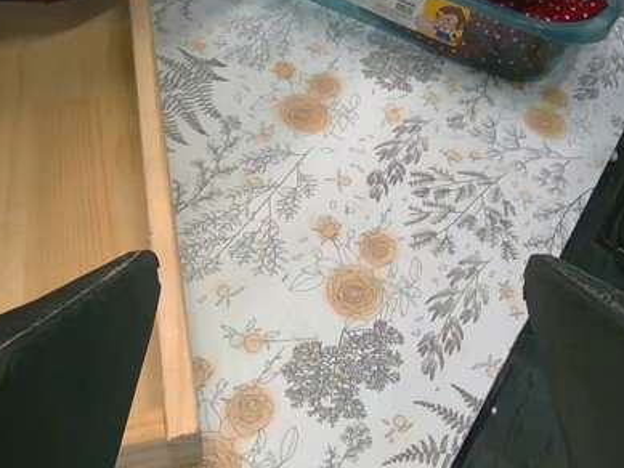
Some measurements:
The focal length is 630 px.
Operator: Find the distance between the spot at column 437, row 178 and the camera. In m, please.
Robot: The camera is 0.500 metres from the spot at column 437, row 178.
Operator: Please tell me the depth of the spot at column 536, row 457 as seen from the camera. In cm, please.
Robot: Depth: 38.3 centimetres.
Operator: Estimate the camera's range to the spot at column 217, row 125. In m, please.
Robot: Close to 0.506 metres.
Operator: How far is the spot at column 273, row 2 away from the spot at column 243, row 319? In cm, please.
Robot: Around 34.4 centimetres.
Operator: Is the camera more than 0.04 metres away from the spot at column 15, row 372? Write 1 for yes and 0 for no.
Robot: 1
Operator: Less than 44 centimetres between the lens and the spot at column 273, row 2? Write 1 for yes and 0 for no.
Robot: 0
